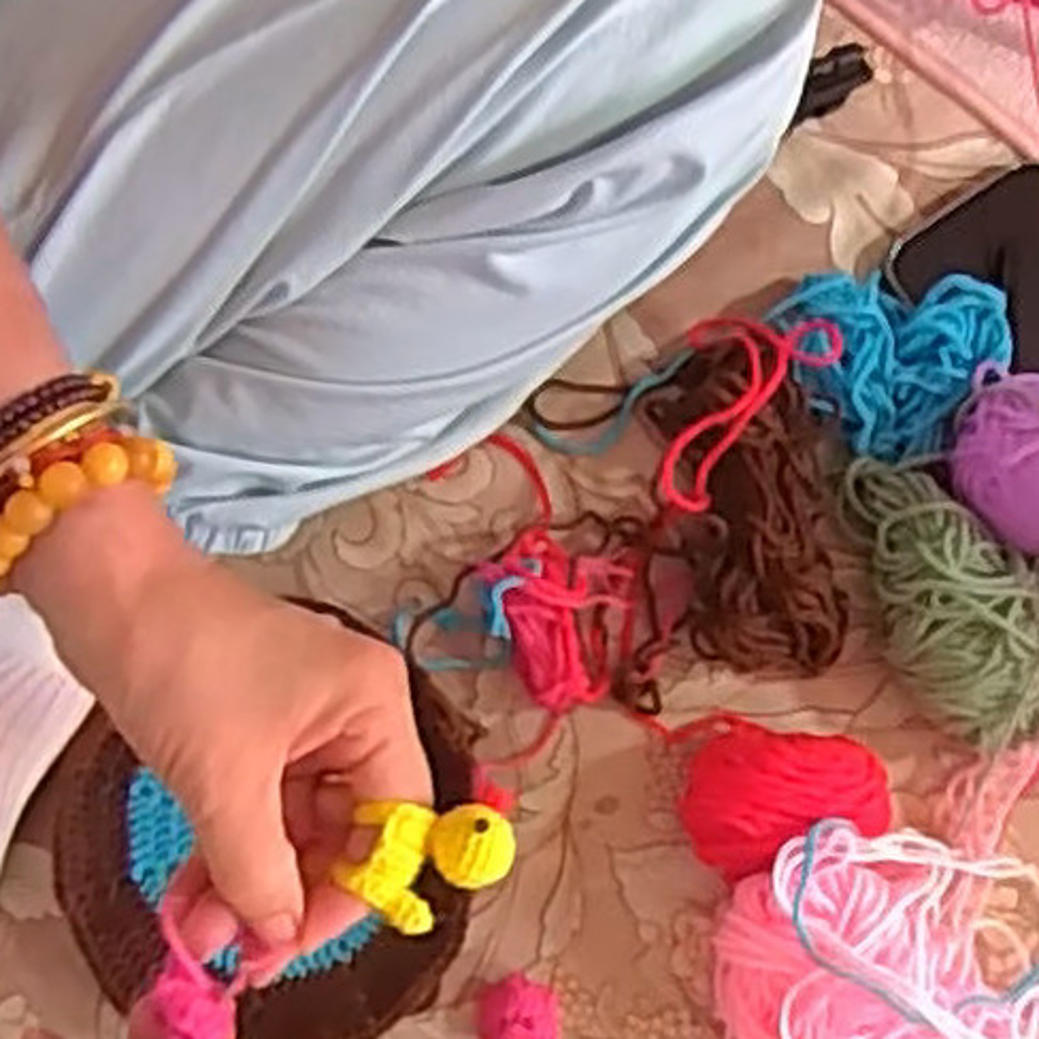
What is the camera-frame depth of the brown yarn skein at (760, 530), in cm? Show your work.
Edge pixels: (724, 341), (783, 675)
Real size across the view ≈ 11.6 cm
Size in pixels = √((783 − 724)² + (675 − 341)²) = 339 px
Focal length ≈ 1460 px
Depth = focal length × real size ÷ size in pixels = 1460 × 11.6 ÷ 339 = 50.0 cm
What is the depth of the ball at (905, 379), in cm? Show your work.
Edge pixels: (766, 317), (1008, 317)
Real size across the view ≈ 8.5 cm
Size in pixels = 1008 − 766 = 242 px
Depth = focal length × real size ÷ size in pixels = 1460 × 8.5 ÷ 242 = 51.3 cm
